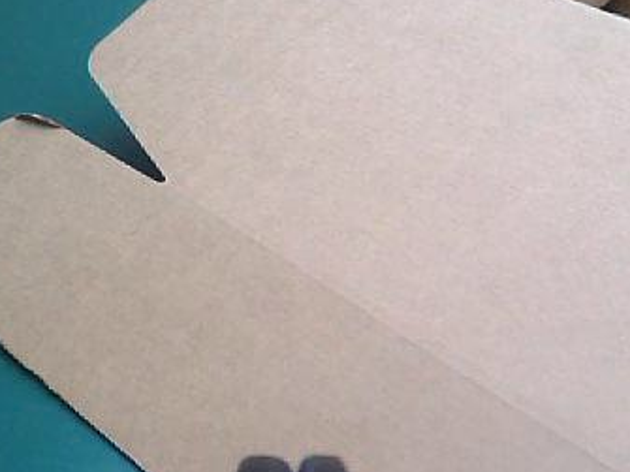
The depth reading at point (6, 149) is 45.1 cm.
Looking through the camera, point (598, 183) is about 37.1 cm away.
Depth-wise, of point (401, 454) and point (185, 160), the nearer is point (401, 454).
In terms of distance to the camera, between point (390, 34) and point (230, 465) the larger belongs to point (390, 34).
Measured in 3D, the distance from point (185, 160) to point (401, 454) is 17.5 cm.
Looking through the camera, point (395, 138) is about 40.6 cm away.
